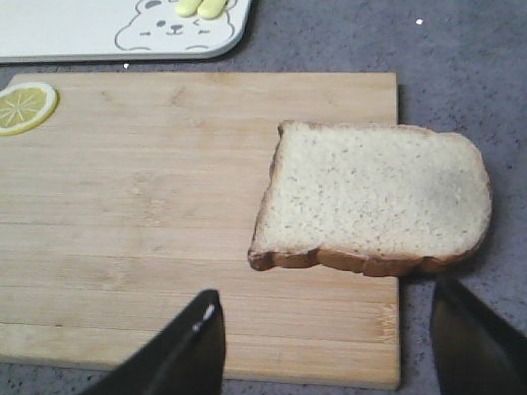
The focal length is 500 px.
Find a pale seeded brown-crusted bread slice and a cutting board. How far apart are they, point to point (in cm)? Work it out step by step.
Pale seeded brown-crusted bread slice: pixel (378, 200), depth ≈ 30.6 cm
Cutting board: pixel (132, 193), depth ≈ 34.6 cm
Difference across the image ≈ 16.5 cm
Depth difference = 34.6 − 30.6 = 4.0 cm
Total distance = √(difference across the image² + depth difference²) = √(16.5² + 4.0²) = 17.0 cm
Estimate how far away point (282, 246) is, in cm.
29.2
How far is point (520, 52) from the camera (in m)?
0.425
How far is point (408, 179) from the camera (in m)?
0.314
